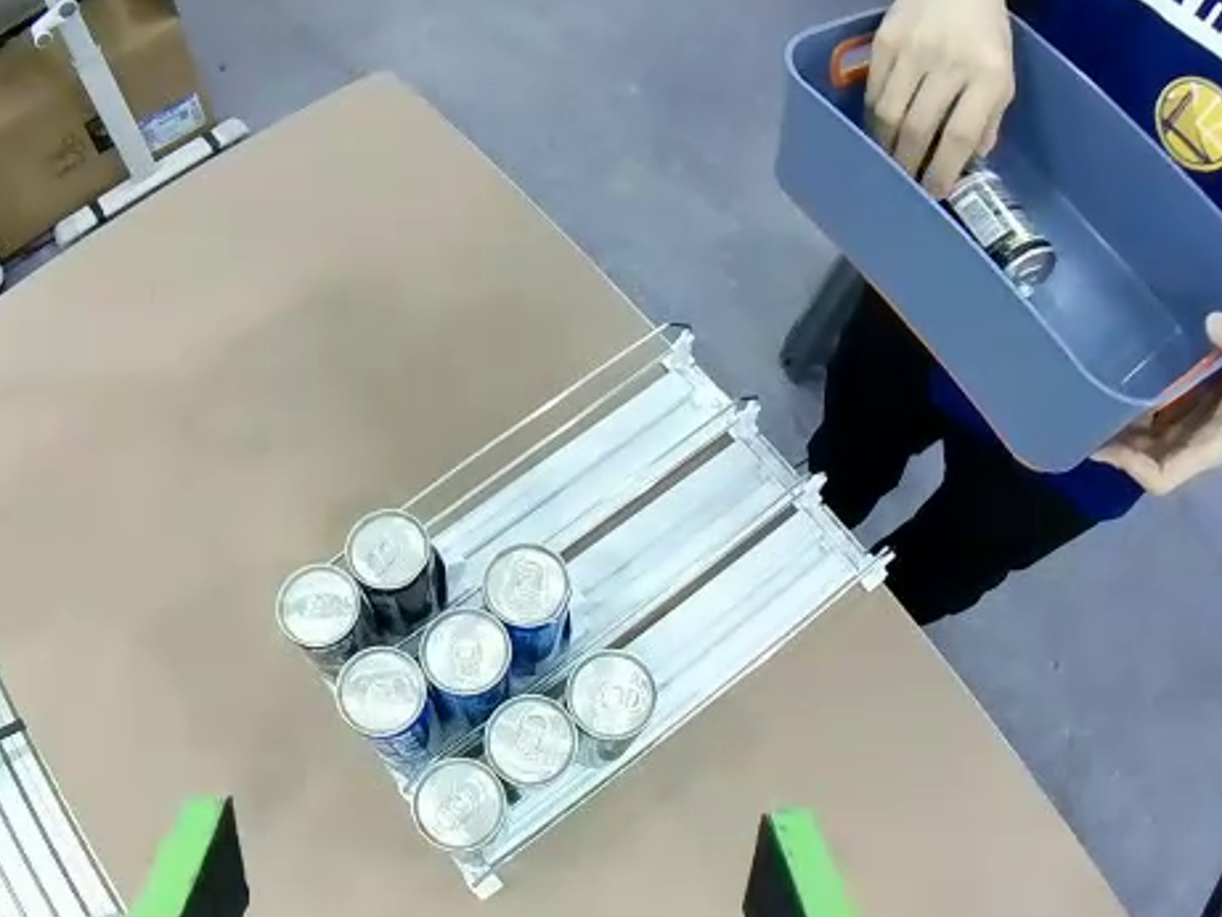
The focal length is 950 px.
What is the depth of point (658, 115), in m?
1.936
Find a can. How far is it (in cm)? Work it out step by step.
Position in the image: (467, 645)
Endpoints: (425, 667), (507, 667)
Apparent size = 507 - 425 = 82 px
True size ≈ 4.6 cm
Distance = focal length * true size / apparent size = 950 * 4.6 / 82 = 53.3 cm
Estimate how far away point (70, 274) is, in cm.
81.2
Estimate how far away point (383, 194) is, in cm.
82.0
